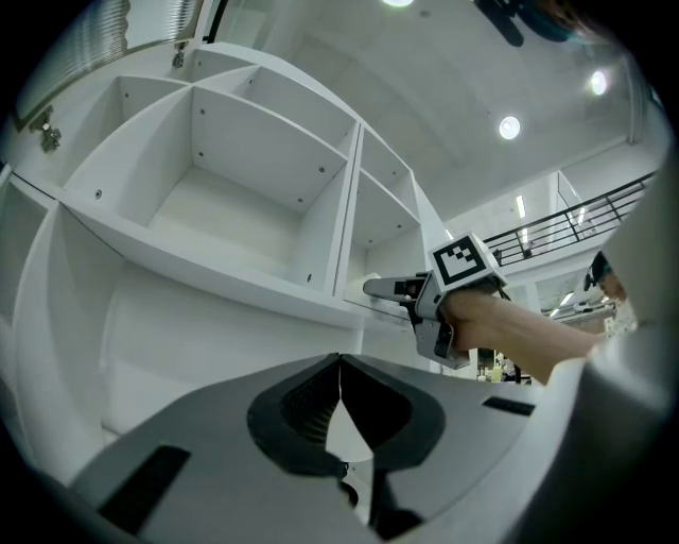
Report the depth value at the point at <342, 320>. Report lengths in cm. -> 32.8 centimetres.
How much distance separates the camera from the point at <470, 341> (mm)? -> The depth is 159 millimetres.
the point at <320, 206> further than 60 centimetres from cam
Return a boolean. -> False
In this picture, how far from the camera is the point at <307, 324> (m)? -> It's roughly 0.441 metres from the lens.
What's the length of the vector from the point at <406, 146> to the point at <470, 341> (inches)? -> Roughly 191.1 inches.
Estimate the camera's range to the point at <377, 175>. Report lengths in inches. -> Roughly 25.1 inches.
